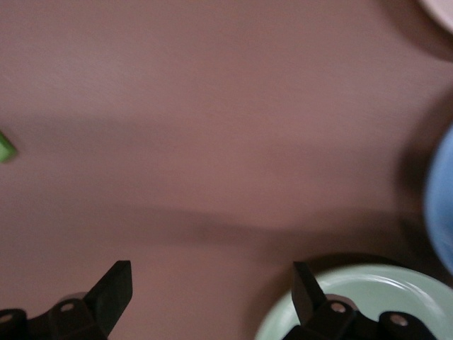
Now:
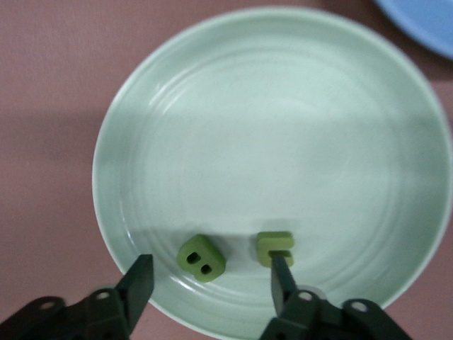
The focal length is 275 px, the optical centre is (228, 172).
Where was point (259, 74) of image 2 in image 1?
[365, 280]
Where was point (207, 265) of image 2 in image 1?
out of view
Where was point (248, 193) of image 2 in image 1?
out of view
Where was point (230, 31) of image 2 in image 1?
[360, 270]
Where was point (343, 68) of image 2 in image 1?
[419, 285]
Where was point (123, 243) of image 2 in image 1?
out of view
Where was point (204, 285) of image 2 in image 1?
out of view
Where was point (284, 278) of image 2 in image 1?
on the gripper
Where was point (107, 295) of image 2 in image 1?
on the gripper
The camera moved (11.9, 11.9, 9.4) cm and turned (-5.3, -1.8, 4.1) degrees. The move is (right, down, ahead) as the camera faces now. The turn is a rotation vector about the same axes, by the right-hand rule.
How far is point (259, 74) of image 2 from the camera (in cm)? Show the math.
Match in image 1: (365, 280)
Lens distortion: small
Corrected for the turn = (365, 280) rotated by (5.3, 1.8, -4.1) degrees = (378, 243)
Parallax in y = 243 − 74 = 169 px
Pixels from centre = 243 − 172 = 71 px
Depth = (focal length × move down − pixels from centre × move ahead) ÷ parallax = (275 × 11.9 − 71 × 9.4) ÷ 169 = (3272.5 − 667.4) ÷ 169 = 2605.1 ÷ 169 = 15.4 cm
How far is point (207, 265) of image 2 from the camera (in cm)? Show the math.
Match in image 1: out of view, so can't triangulate
Depth by eye ≈ 18.7 cm
